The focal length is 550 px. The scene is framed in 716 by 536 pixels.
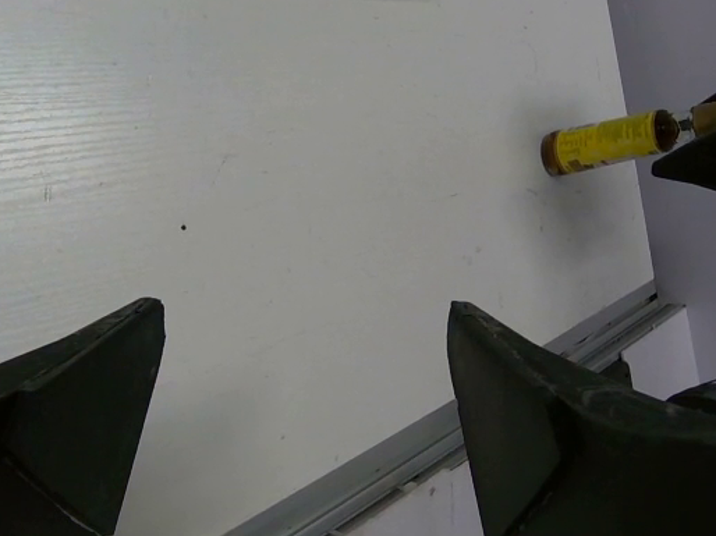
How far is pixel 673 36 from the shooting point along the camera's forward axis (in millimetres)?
658

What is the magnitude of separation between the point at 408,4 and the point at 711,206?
0.478m

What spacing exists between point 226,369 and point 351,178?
0.504 feet

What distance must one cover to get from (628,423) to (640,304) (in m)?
0.679

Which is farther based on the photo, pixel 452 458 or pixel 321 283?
pixel 452 458

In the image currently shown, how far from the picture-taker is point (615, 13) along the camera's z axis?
693mm

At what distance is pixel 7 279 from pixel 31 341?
3.1 cm

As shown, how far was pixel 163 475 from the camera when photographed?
0.929ft

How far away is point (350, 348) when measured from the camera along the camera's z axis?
0.369 m

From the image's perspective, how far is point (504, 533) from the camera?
105mm

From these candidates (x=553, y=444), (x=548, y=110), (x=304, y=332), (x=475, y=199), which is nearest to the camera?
(x=553, y=444)

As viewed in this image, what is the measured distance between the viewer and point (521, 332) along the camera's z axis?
0.501m

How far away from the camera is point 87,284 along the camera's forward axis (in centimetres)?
26.1

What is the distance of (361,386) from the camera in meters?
0.374

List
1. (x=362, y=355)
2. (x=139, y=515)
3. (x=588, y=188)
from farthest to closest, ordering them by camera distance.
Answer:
(x=588, y=188), (x=362, y=355), (x=139, y=515)

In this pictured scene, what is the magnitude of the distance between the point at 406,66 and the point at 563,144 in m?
0.190

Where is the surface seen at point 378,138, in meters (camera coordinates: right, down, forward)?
(0.014, -0.094, 0.394)

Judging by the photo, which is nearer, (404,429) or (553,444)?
(553,444)

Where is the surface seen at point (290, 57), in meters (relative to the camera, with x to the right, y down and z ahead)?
(-0.044, -0.136, 0.346)

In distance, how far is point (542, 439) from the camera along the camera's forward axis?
86 mm

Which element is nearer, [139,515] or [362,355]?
[139,515]

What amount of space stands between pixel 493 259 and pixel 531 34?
234 millimetres

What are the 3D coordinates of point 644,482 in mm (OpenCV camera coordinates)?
(30, 23, 60)
